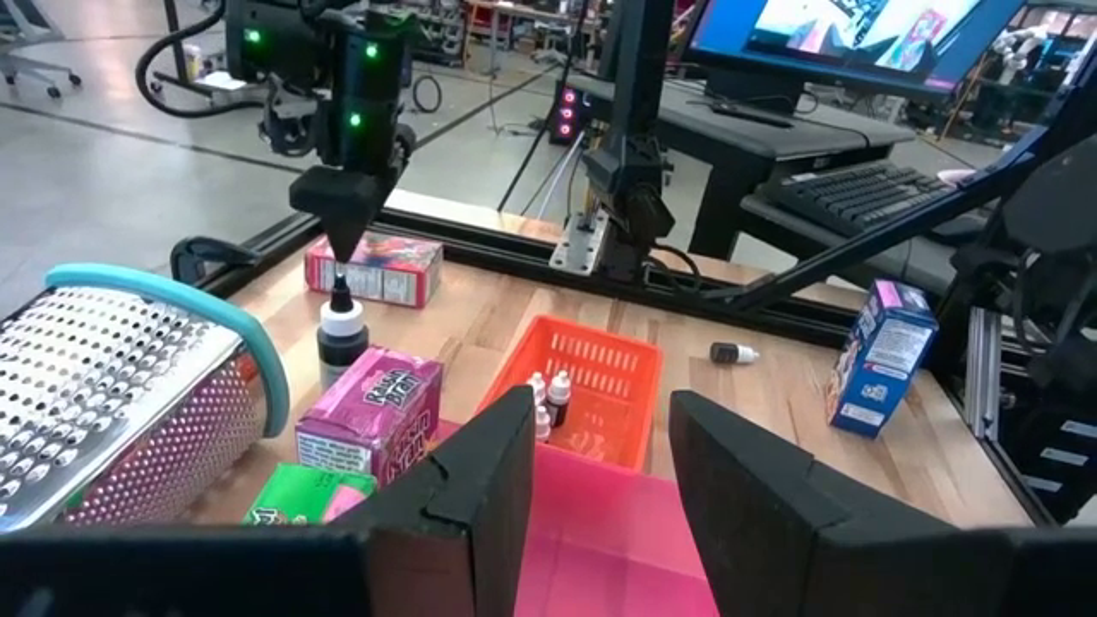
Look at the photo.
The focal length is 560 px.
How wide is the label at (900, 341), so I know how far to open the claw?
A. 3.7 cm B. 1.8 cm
A. 3.7 cm
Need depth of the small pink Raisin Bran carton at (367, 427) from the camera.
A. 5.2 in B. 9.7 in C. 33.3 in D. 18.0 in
B. 9.7 in
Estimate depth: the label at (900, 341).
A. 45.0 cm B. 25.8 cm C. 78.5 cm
A. 45.0 cm
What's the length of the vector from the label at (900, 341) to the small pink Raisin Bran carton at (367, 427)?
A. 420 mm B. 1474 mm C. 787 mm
A. 420 mm
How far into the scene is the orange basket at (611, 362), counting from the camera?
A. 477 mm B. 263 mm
A. 477 mm
